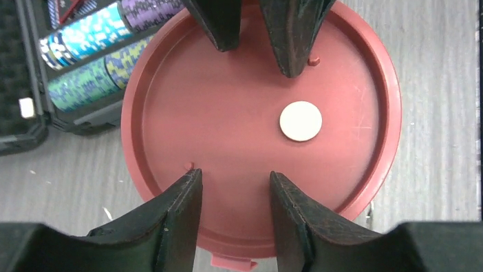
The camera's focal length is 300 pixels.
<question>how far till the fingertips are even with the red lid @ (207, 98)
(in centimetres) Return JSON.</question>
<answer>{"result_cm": 4.3}</answer>
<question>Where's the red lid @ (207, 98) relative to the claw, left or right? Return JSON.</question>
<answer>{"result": "left"}</answer>
